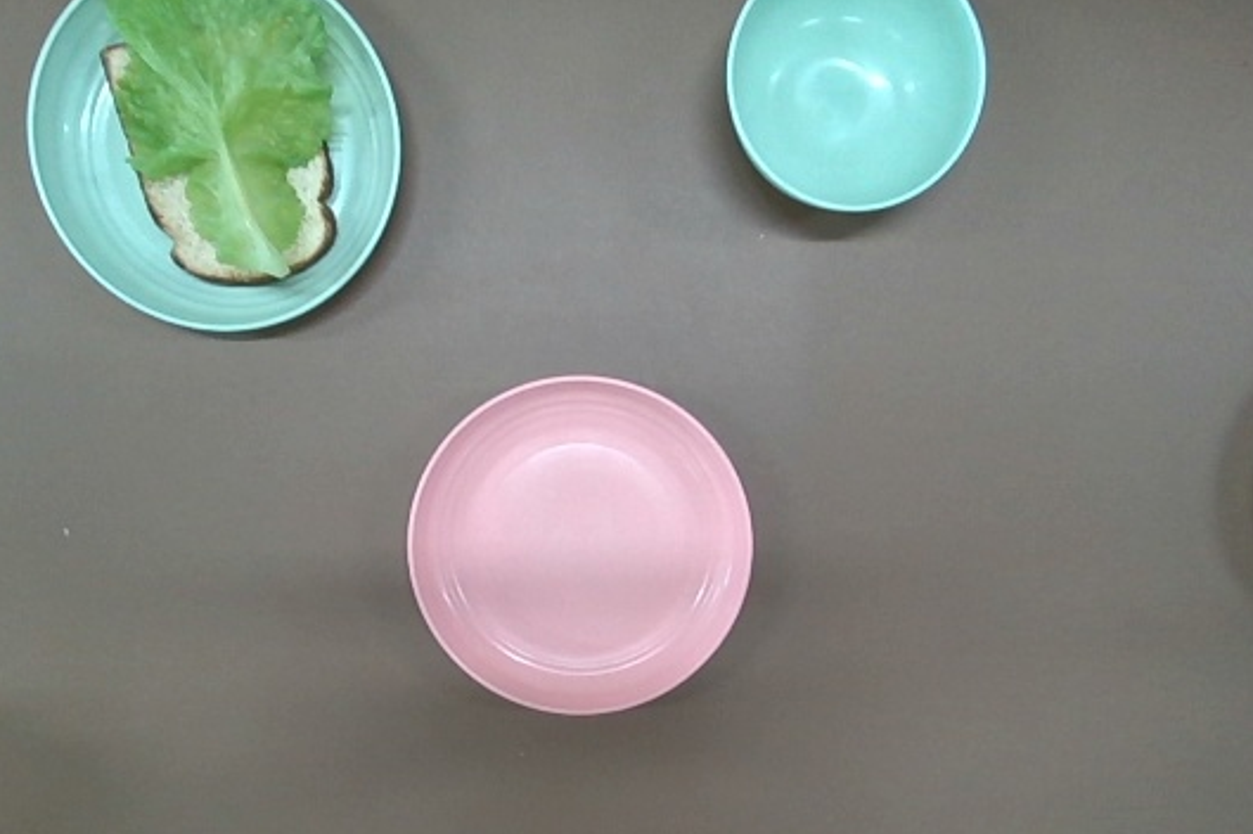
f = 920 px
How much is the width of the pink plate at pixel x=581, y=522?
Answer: About 19.9 cm.
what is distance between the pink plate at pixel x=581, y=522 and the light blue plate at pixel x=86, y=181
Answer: About 34.0 cm.
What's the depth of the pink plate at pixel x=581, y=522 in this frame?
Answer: About 55.1 cm.
